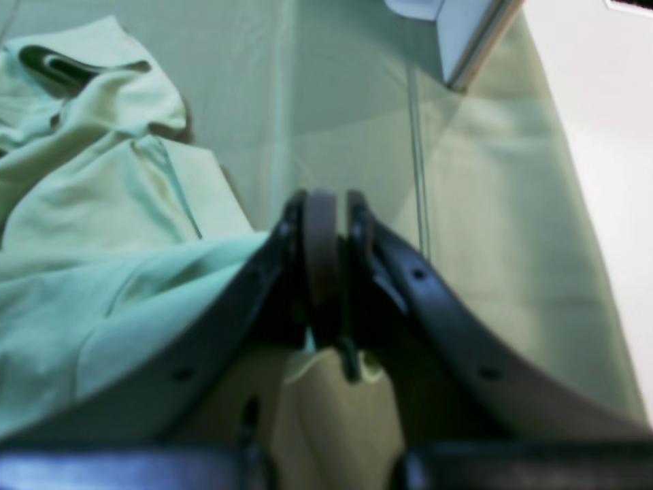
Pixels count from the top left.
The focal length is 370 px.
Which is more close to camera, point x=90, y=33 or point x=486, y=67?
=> point x=90, y=33
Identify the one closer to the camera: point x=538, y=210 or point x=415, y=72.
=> point x=538, y=210
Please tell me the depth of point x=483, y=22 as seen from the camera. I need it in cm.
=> roughly 32.2cm
